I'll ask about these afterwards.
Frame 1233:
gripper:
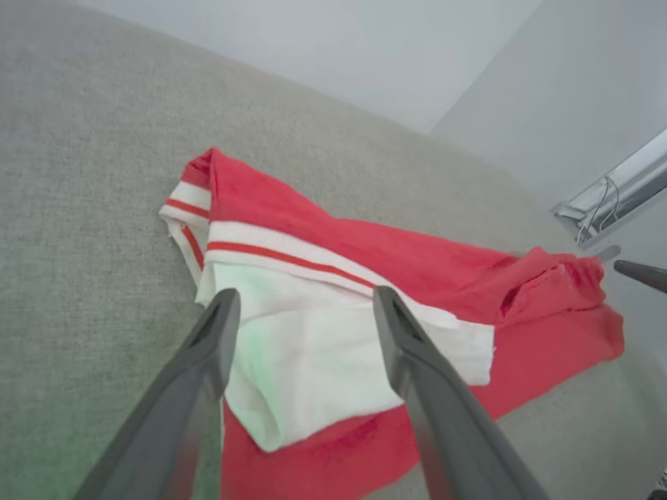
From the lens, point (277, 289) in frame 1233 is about 13.8 centimetres away.
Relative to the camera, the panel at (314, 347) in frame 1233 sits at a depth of 13.7 centimetres.
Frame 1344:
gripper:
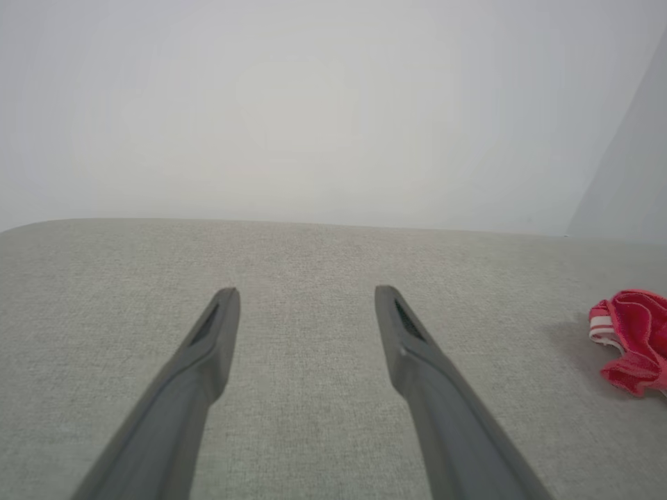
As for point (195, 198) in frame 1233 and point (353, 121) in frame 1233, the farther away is point (353, 121) in frame 1233.
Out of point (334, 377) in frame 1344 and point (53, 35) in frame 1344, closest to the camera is point (334, 377) in frame 1344.
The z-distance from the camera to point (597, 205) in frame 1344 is 75.5 centimetres.
